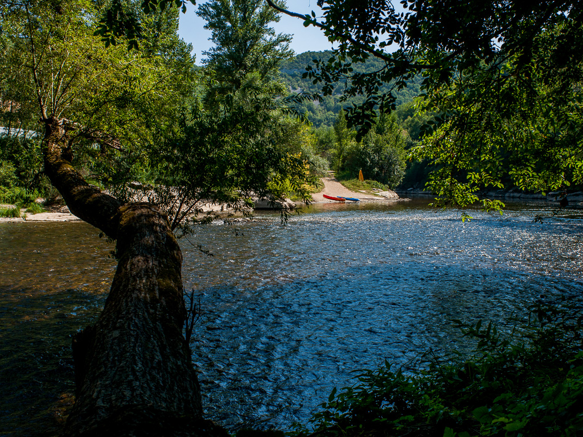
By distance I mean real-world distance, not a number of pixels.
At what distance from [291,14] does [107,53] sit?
8.36m

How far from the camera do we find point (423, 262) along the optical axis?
1278 cm

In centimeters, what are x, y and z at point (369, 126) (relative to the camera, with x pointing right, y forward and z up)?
(104, 506, 124)

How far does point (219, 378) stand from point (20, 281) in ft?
24.7

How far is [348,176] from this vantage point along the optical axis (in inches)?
2676

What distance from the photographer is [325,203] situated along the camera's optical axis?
42.7 metres

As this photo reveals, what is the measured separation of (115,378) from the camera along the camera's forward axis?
2.91 meters

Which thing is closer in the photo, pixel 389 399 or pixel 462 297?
pixel 389 399

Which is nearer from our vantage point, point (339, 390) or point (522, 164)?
point (339, 390)

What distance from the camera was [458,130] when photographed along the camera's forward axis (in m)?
6.85

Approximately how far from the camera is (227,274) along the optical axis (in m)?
11.1

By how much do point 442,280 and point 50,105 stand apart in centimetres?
1218

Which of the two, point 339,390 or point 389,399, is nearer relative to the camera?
point 389,399

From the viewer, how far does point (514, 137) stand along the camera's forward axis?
760cm

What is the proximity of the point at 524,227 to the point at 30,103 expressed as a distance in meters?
22.5

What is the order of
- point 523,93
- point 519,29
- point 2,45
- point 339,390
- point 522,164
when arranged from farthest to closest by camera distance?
point 2,45, point 522,164, point 523,93, point 519,29, point 339,390

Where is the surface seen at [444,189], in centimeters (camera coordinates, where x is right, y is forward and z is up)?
(356, 876, 68)

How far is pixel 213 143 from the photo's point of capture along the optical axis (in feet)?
27.2

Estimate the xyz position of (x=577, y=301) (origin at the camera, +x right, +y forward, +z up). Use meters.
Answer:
(6.08, 7.95, -1.77)

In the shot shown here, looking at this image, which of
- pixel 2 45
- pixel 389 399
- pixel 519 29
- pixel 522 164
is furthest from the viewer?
pixel 2 45

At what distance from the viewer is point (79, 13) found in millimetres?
11269

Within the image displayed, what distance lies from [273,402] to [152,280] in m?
2.15

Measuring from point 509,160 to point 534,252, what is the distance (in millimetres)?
7432
